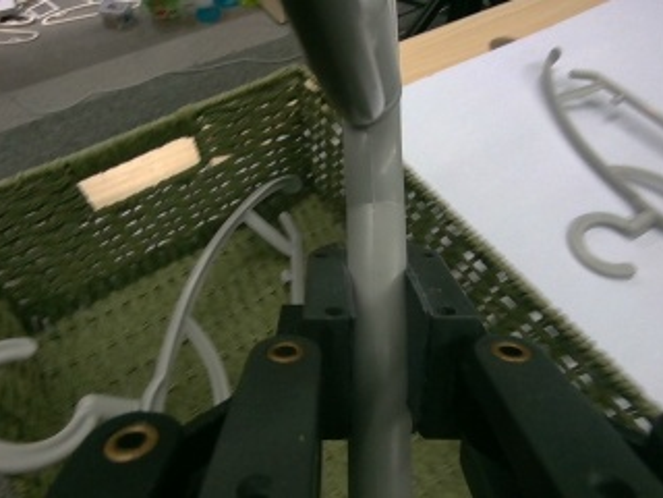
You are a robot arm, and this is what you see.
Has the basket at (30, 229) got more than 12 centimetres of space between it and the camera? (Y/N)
Y

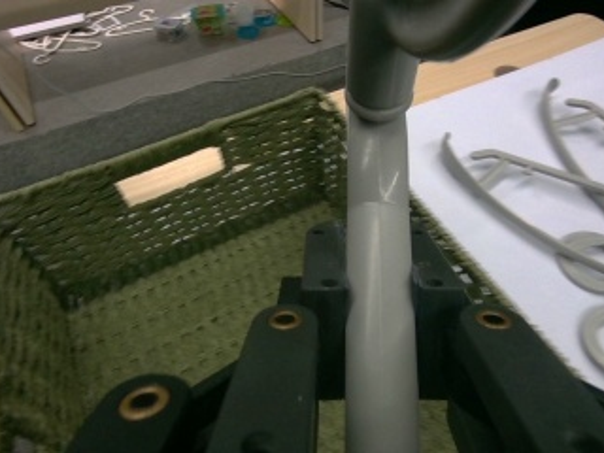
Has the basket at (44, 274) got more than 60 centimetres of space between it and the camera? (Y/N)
N

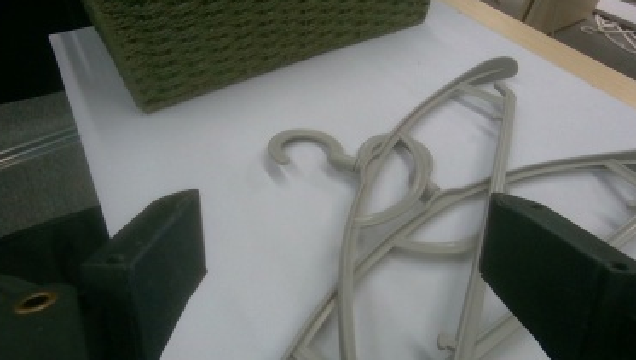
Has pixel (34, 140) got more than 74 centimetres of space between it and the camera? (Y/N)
Y

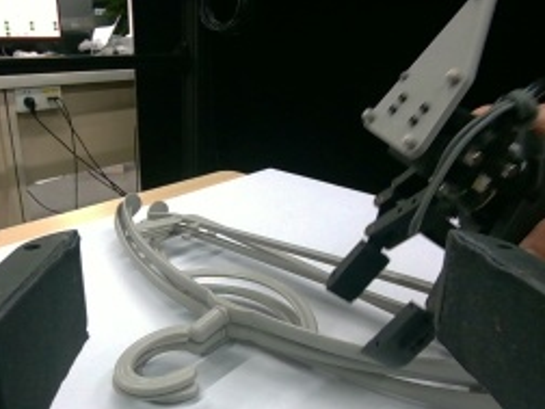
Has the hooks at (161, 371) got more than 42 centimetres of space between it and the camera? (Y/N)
N

